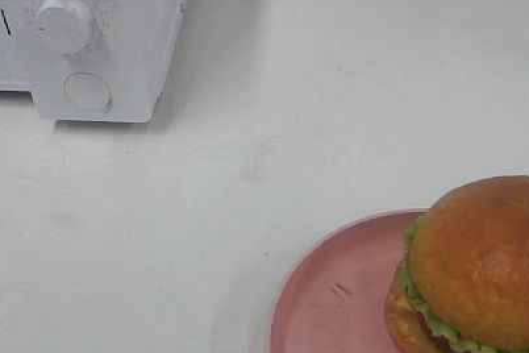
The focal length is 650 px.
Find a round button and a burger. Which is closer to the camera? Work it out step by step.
Round button: pixel (87, 90), depth ≈ 50.1 cm
Burger: pixel (508, 285), depth ≈ 31.7 cm
Comparison: 31.7 < 50.1
Answer: burger
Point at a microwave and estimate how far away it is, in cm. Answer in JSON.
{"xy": [75, 30], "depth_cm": 44.3}
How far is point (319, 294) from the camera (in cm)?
42.5
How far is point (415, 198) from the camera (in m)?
0.485
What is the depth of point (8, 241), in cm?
47.3
